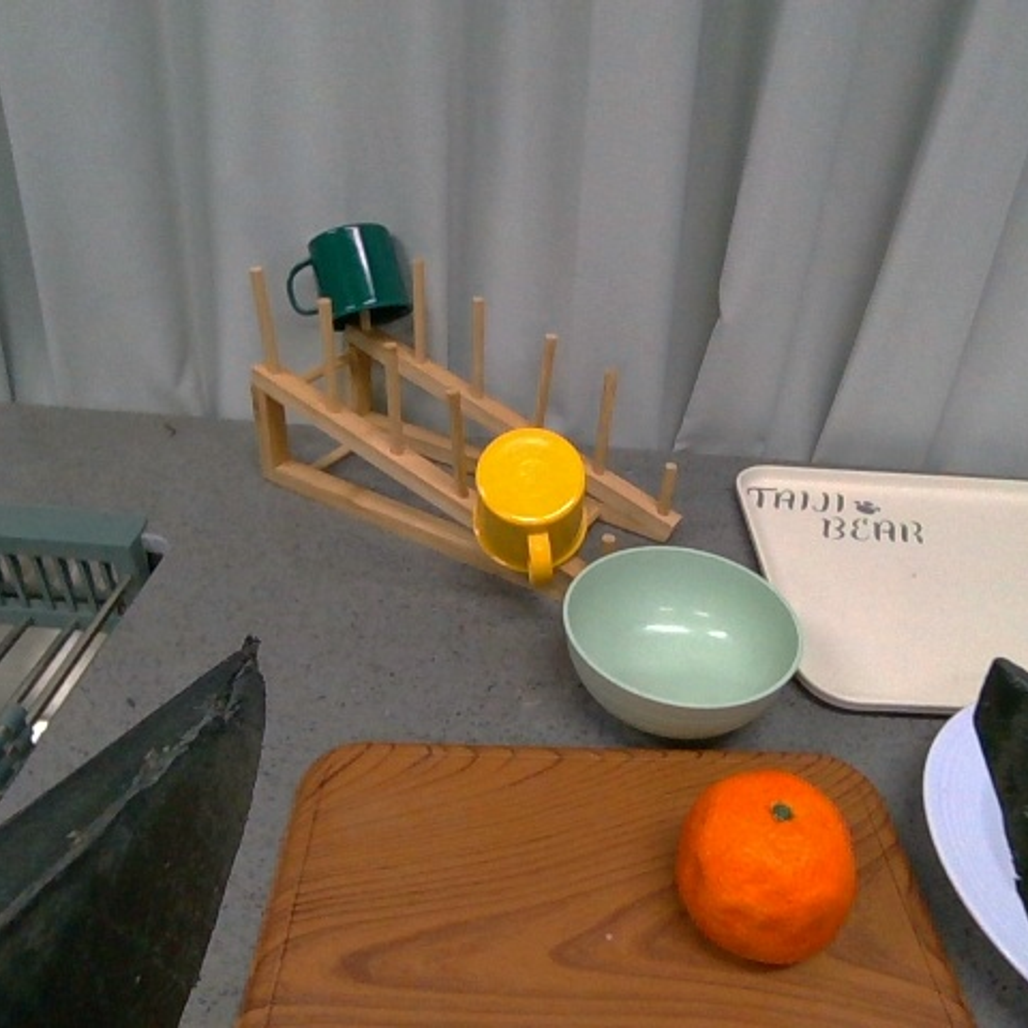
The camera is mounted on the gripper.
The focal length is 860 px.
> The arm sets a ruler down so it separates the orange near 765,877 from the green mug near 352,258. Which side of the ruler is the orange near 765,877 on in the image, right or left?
right
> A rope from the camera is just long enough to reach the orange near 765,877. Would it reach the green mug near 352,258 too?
no
